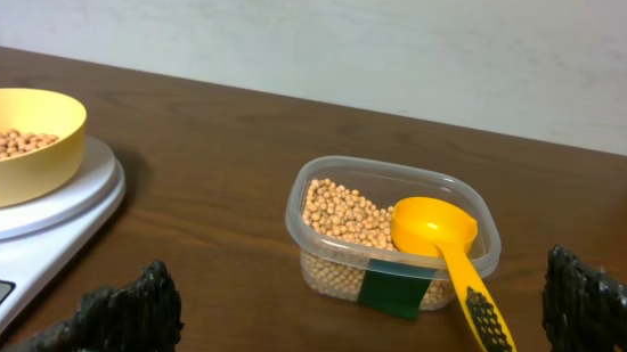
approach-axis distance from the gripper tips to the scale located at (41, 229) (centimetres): 15
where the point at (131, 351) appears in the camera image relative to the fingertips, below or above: below
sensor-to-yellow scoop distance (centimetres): 30
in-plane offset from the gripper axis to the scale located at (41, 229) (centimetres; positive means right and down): [-23, 8]
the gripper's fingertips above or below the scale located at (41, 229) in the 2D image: below
